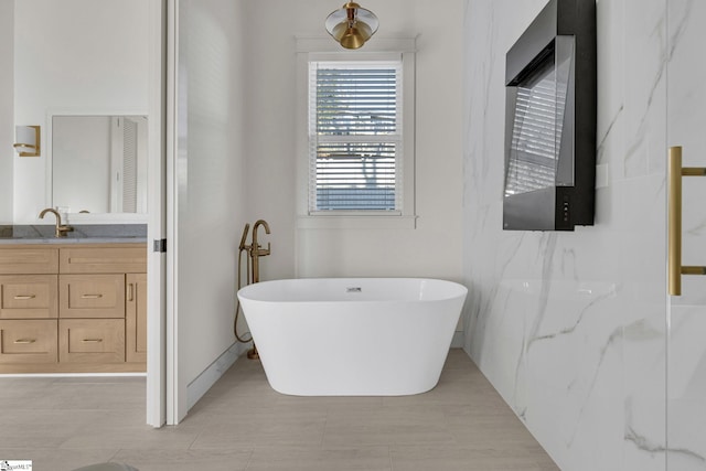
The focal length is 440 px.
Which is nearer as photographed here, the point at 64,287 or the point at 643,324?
the point at 643,324

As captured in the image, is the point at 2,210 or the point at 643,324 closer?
the point at 643,324

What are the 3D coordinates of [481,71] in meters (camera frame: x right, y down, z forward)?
(0.84, -1.08, 2.86)

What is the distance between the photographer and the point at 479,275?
2.91 metres

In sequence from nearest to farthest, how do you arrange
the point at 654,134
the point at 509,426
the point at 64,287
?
the point at 654,134
the point at 509,426
the point at 64,287

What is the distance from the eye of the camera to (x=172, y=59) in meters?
2.12

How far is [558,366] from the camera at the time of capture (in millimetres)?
1722

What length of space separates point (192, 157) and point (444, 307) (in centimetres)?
160

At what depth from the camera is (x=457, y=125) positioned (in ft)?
11.1

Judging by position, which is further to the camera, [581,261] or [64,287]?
[64,287]

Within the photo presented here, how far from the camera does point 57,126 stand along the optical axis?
3273mm

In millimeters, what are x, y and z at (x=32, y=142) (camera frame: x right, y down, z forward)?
(-2388, -690, 3244)

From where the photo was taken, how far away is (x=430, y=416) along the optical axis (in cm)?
220

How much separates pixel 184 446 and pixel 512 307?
1.70 m

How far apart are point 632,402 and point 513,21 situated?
1.91 metres

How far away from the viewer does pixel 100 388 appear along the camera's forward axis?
2604mm

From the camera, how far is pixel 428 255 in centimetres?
340

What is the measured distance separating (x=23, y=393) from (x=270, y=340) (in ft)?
4.91

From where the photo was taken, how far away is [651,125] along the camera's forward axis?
1168 millimetres

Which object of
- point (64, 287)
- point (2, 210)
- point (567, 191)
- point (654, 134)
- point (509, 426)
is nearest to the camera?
point (654, 134)

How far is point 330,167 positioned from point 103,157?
1.72 meters

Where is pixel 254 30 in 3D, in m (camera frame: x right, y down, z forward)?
(-0.77, -1.59, 3.38)

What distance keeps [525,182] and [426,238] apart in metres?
1.47
